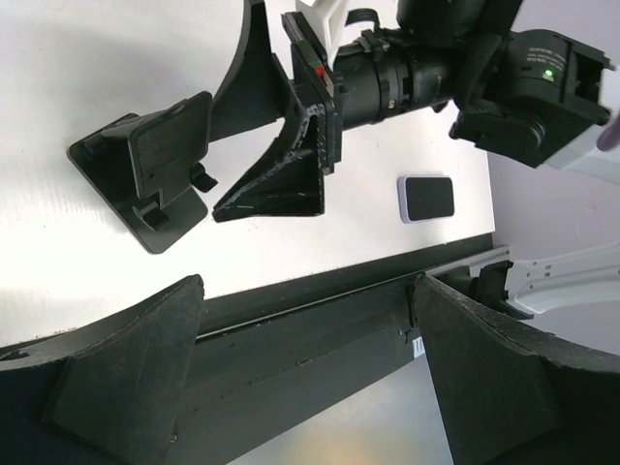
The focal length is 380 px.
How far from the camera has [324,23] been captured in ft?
0.674

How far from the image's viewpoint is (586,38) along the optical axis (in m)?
0.708

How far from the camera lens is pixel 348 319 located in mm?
507

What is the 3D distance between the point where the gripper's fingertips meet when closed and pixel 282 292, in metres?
0.302

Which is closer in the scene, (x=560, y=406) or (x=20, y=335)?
(x=560, y=406)

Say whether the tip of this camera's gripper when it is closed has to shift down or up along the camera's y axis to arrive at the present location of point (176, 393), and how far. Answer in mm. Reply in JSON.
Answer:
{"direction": "down", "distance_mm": 33}

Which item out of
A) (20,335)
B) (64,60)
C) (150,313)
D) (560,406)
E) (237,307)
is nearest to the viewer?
(560,406)

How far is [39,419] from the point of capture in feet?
0.200

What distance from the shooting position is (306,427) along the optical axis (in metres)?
0.453

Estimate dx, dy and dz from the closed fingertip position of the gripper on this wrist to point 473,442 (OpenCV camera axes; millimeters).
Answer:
(42, 34, -55)

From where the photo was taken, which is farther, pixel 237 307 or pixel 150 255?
pixel 237 307

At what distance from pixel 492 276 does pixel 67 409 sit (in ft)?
1.913

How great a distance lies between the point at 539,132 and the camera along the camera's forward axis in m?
0.237

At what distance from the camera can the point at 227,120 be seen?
1.003 feet

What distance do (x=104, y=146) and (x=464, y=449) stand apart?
32.5cm

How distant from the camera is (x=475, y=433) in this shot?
0.093 meters

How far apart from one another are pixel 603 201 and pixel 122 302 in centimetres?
83.1

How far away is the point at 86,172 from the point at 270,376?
0.273 m

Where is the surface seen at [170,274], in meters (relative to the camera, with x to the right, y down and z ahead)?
(-0.133, 0.034, 0.356)

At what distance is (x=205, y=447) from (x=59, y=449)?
0.345m

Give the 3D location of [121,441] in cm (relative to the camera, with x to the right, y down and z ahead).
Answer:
(-4.4, 4.6, 8.6)

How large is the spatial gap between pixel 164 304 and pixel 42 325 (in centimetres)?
24.7

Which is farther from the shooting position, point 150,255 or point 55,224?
point 150,255

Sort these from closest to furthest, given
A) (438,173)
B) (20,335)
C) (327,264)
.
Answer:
(20,335)
(327,264)
(438,173)

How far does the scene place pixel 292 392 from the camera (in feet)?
1.442

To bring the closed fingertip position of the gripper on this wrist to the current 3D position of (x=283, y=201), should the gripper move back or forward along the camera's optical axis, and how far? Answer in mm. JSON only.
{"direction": "forward", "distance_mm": 123}

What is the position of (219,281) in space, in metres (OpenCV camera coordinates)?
(-0.095, 0.044, 0.389)
